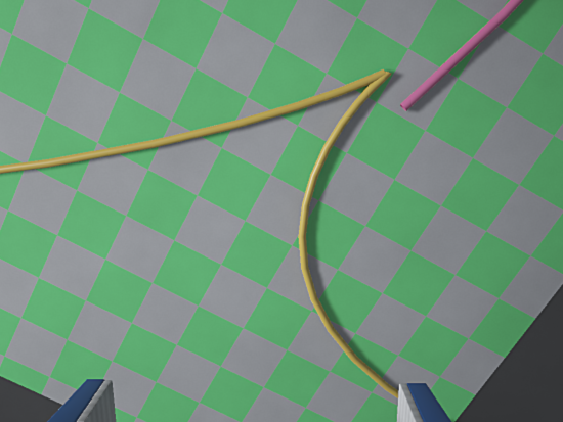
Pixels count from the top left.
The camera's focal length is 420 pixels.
nearer item, the spot at pixel <259, 80> vs the spot at pixel <68, 395>: spot at pixel <259, 80>
distant one of the spot at pixel <465, 10>, the spot at pixel <357, 302>: spot at pixel <357, 302>
the spot at pixel <275, 123> distance from viewpoint (cm): 25
the spot at pixel <255, 380> camera depth (cm): 30
